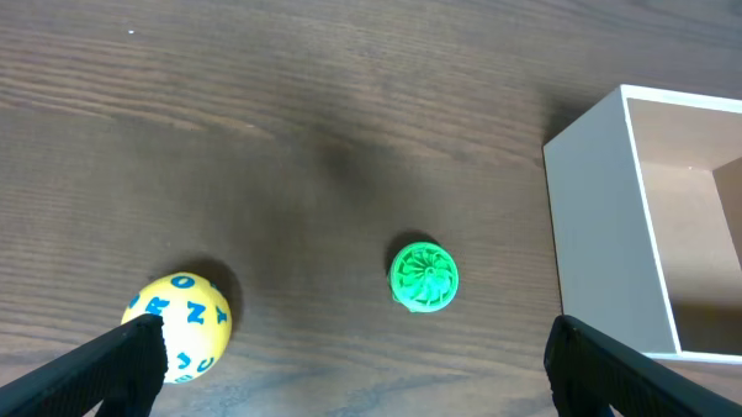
1. In a straight line, how far is the green round toy from the fingertips in inches? Return JSON.
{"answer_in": 8.3}
2. For alignment with the lettered ball, would you move the gripper left or right? Return JSON.
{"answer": "left"}
3. how far forward along the approach axis is the lettered ball relative to the finger tips
Measure in inches. Return JSON.
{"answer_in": 4.6}
